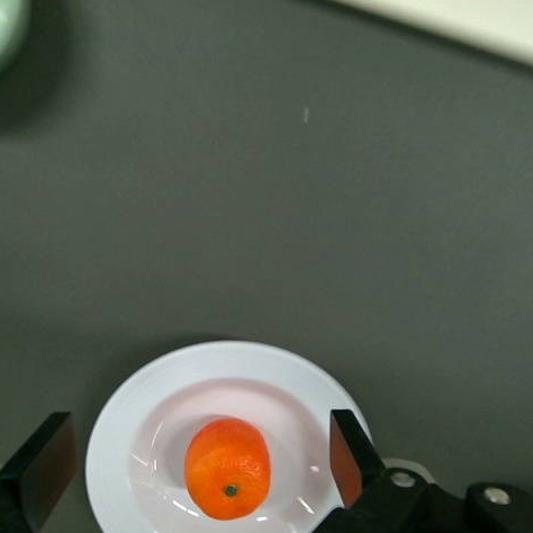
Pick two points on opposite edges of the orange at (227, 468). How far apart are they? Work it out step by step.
Physical size ≈ 6.3 cm
Edge pixels: (184, 468), (270, 468)
Size in the image = 270 - 184 = 86 px
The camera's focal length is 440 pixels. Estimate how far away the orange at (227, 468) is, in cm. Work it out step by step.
Distance = focal length × physical size / size in the image = 440 × 6.3 / 86 = 32.2 cm
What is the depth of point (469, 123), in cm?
32.2
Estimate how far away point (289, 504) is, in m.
0.362
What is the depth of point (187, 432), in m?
0.354
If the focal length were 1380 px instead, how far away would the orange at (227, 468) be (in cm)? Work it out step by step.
Distance = focal length × physical size / size in the image = 1380 × 6.3 / 86 = 101.1 cm
